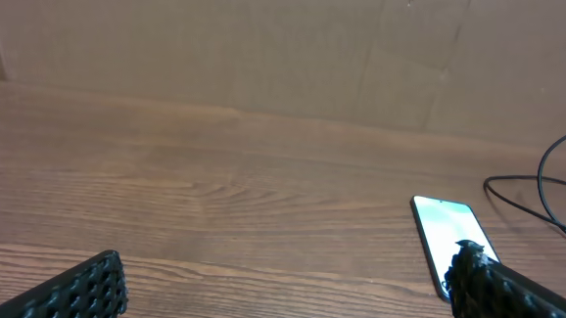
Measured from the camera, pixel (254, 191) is 40.1 cm away.
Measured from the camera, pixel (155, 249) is 30.2 cm away.
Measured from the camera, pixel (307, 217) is 37.2 cm away.
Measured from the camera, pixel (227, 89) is 60.1 cm away.
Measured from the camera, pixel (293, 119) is 60.7 cm away.
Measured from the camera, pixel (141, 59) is 57.1 cm away.
